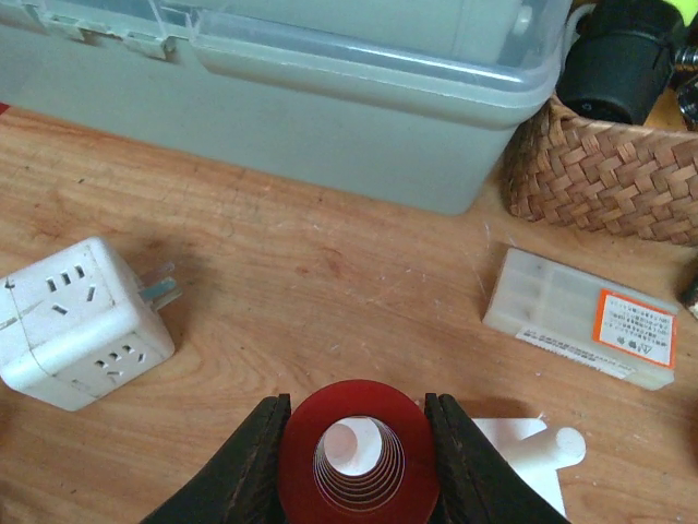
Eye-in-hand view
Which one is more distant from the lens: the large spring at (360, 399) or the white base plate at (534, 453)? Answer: The white base plate is further.
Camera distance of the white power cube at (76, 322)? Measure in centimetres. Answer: Approximately 18.2 cm.
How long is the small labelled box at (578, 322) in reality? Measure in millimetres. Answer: I make the small labelled box at (578, 322) about 97 mm.
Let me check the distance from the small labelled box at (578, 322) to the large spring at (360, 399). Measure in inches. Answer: Around 7.4 in, point to point.
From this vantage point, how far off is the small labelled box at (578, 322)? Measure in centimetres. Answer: Roughly 22.9 cm from the viewpoint.
